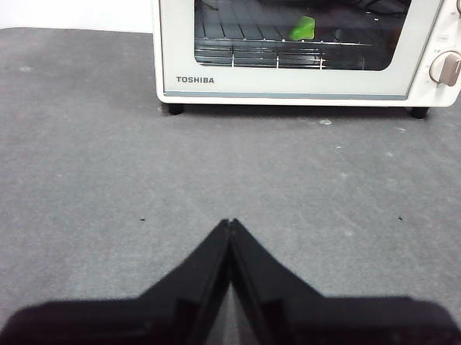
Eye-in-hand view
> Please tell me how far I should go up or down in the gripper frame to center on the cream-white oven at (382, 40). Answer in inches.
up: 2.3 in
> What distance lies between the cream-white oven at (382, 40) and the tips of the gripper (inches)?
13.8 in
